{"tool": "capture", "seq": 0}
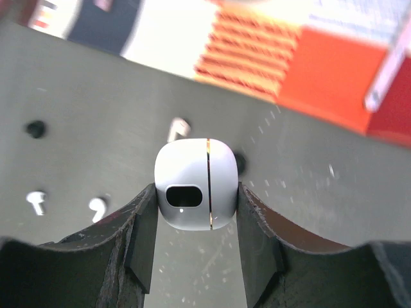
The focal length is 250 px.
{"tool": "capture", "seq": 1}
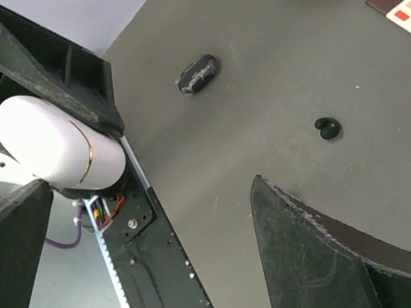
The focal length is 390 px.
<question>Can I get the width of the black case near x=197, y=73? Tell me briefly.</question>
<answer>I'd say 0.037m.</answer>
